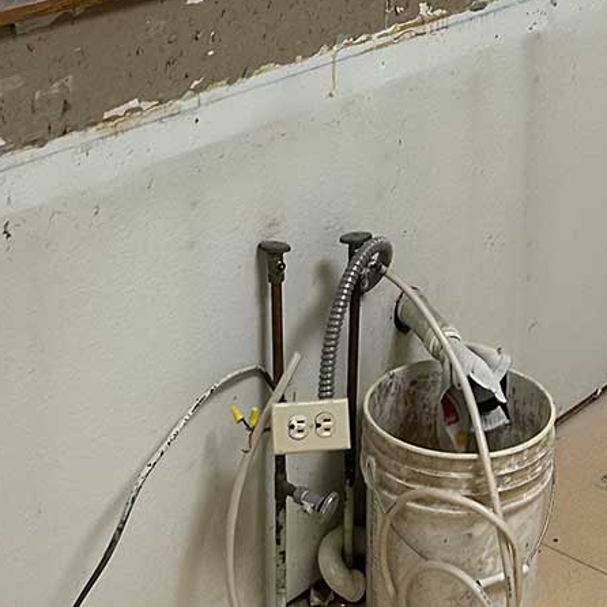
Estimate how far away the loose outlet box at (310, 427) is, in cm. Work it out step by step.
Edges: (270, 427), (349, 427)
Actual span ≈ 12.1 cm
Span in the image = 349 − 270 = 79 px
Focal length ≈ 1680 px
Distance = focal length × actual span ÷ span in the image = 1680 × 12.1 ÷ 79 = 257.3 cm
